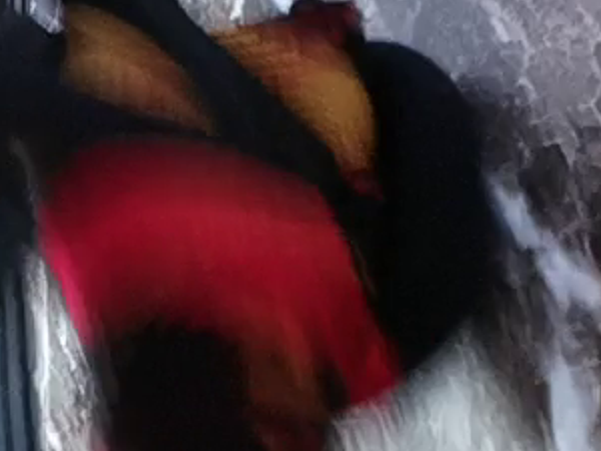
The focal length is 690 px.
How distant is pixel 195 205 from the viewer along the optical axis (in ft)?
0.27

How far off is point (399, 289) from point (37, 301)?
213 millimetres

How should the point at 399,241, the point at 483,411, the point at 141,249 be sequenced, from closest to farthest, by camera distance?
the point at 141,249 → the point at 483,411 → the point at 399,241

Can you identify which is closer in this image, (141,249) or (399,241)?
(141,249)

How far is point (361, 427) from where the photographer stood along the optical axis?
0.409 feet

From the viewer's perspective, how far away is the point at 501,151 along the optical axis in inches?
4.49

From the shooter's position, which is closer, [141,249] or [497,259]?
[141,249]

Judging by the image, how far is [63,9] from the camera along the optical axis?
0.09 m

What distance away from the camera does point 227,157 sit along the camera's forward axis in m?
0.09

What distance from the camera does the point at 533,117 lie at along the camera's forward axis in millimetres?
110

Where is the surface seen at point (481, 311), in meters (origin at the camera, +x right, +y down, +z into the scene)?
(0.030, 0.014, 0.110)

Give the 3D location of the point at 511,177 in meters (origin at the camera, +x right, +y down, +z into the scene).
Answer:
(0.035, -0.008, 0.111)

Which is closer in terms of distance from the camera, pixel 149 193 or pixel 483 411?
pixel 149 193

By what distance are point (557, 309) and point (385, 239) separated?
0.04m

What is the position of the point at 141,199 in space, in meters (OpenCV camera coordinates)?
(-0.019, -0.003, 0.080)

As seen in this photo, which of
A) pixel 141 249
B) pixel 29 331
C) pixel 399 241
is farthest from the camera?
pixel 29 331

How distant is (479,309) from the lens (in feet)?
0.36

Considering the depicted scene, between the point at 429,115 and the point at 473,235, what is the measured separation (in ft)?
0.09

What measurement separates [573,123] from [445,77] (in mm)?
31

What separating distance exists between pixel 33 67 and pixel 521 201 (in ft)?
0.25

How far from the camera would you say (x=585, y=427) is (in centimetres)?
9.0

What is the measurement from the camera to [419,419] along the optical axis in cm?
11.5
